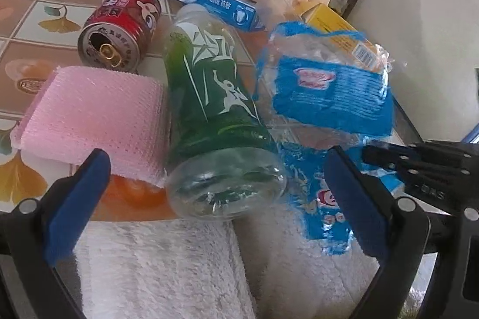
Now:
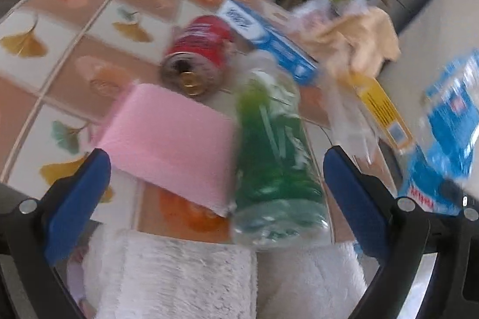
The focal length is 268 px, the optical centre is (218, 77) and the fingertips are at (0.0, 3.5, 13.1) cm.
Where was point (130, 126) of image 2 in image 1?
[49, 112]
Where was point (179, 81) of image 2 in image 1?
[101, 56]
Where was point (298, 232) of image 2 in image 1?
[251, 190]
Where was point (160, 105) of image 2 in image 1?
[78, 84]
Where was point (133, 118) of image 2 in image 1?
[51, 104]
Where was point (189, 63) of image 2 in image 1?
[103, 34]
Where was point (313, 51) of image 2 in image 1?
out of view
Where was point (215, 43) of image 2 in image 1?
[125, 7]
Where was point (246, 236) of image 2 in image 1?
[186, 203]
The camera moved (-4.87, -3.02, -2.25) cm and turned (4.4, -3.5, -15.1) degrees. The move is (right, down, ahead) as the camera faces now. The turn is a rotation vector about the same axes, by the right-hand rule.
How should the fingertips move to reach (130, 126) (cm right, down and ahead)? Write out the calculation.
In image 1: (49, 112)
Lens distortion: too large to triangulate
Depth by eye ≈ 18.8 cm
Right of the camera ≈ -6.5 cm
Down from the camera ≈ 3.6 cm
Offset = (right, down, depth) - fingertips = (-6.5, 3.6, 18.8) - (0.0, 3.5, 13.1) = (-6.5, 0.1, 5.7) cm
Between the fingers? no
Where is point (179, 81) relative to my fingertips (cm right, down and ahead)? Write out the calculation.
In image 1: (101, 56)
Lens distortion: too large to triangulate
Depth by eye ≈ 25.3 cm
Right of the camera = (x - centre x) · depth / focal length = (179 - 218) · 25.3 / 268 = -3.7 cm
Down from the camera = (y - centre y) · depth / focal length = (81 - 77) · 25.3 / 268 = 0.4 cm
Offset = (right, down, depth) - fingertips = (-3.7, 0.4, 25.3) - (0.0, 3.5, 13.1) = (-3.7, -3.1, 12.2) cm
Between the fingers? no
